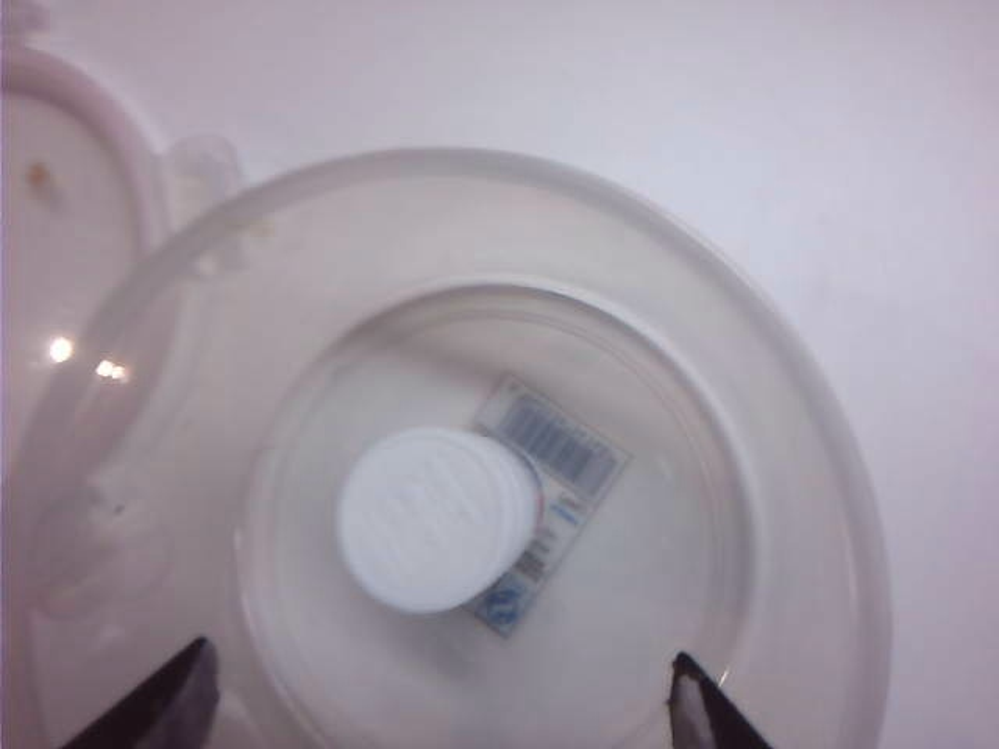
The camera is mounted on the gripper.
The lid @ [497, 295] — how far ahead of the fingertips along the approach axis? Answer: 118mm
